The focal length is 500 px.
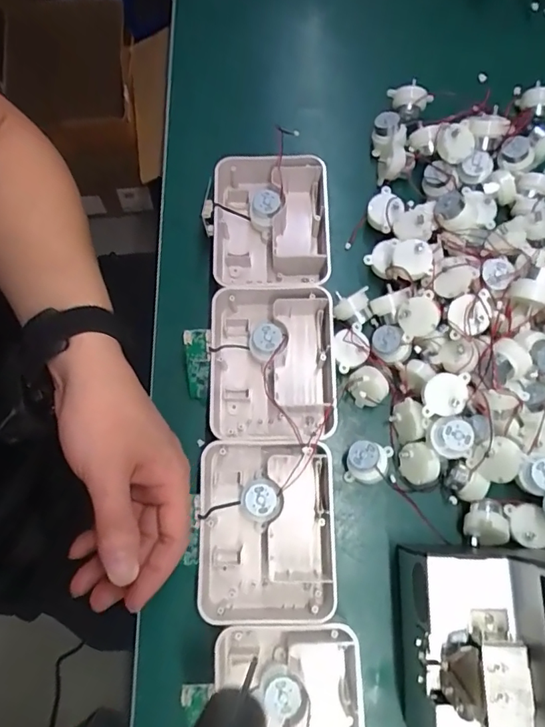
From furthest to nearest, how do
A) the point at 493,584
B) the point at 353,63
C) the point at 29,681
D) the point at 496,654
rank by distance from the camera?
the point at 29,681
the point at 353,63
the point at 493,584
the point at 496,654

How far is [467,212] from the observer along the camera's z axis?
432 mm

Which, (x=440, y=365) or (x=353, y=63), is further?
(x=353, y=63)

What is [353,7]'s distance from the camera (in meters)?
0.736

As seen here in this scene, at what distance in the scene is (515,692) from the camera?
27.7cm

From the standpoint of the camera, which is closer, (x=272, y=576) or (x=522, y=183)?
(x=272, y=576)

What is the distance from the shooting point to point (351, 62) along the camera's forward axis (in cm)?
79.5

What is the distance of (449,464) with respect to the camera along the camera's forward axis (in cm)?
39.4

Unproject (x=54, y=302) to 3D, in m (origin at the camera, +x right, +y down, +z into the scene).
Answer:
(-0.139, -0.039, 0.318)

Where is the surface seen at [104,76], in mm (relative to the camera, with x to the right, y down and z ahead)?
(-378, -646, 1121)

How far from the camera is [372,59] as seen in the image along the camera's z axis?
77.9cm

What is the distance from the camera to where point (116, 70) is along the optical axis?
1.098 metres

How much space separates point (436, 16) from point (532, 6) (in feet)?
0.455

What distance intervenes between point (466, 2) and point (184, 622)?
0.700 metres

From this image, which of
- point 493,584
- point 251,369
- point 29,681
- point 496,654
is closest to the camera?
point 496,654

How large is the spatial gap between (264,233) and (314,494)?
0.770ft

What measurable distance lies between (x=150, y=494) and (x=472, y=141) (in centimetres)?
41.0

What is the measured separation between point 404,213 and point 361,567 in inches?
11.94

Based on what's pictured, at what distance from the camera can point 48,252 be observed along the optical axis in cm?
33.3

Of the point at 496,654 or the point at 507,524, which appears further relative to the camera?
the point at 507,524

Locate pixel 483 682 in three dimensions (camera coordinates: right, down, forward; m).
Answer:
(0.120, 0.182, 0.283)

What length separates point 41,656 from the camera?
1037 millimetres

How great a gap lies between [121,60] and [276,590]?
44.49 inches
